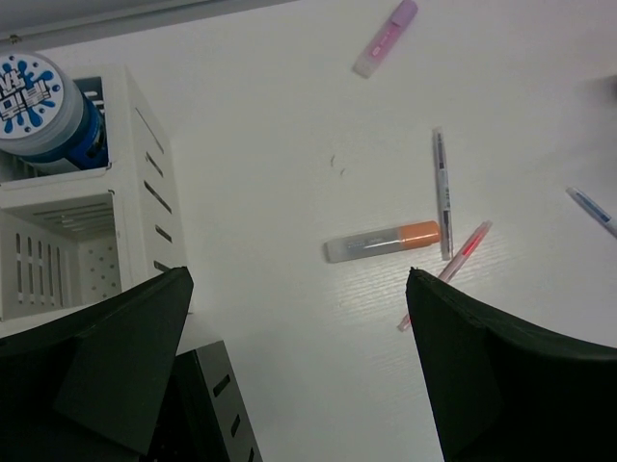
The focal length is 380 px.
Numbering the items starting from the image's left edge, which gets number 1, the blue-capped jar or the grey pen seen at (x=438, y=134)?

The blue-capped jar

Copying the photo's arrangement of the grey pen seen at (x=438, y=134) and the blue-capped jar onto a shelf, which side would the blue-capped jar occupy, left or right?

Left

A rangefinder aimed at the blue pen seen at (x=579, y=196) accidentally measured the blue-capped jar instead. Is the resulting reading for the blue pen seen at (x=579, y=196) too high or too low?

Too low

Would the lens need a longer focus distance for the blue pen seen at (x=579, y=196) than for the blue-capped jar?

Yes

Starting a slow upward pan at the bottom of the picture, which would a viewer see before the other: the pink pen seen at (x=395, y=26) or the blue pen seen at (x=579, y=196)?

The blue pen

If a marble started at the blue pen seen at (x=579, y=196) and rolled straight toward the left edge of the photo, would it cross the photo's centre line?

Yes

